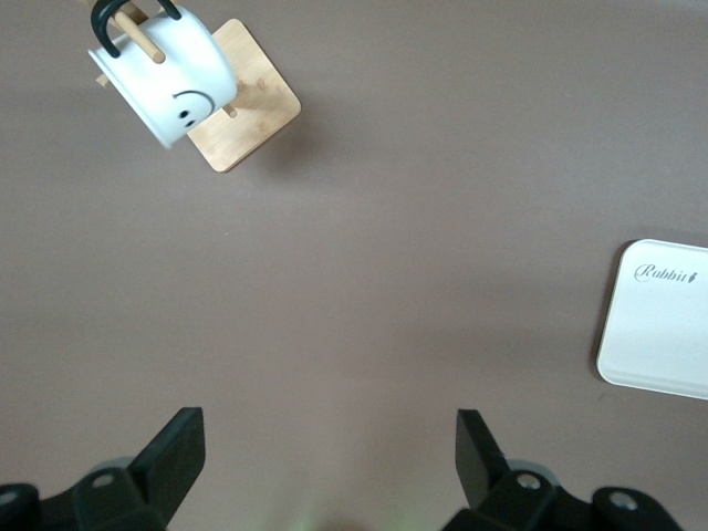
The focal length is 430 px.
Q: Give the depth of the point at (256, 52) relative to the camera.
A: About 607 millimeters.
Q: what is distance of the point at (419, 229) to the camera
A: About 636 millimeters.
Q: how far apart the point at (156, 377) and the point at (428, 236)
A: About 484 millimeters.
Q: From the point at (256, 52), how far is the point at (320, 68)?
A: About 93 millimeters.
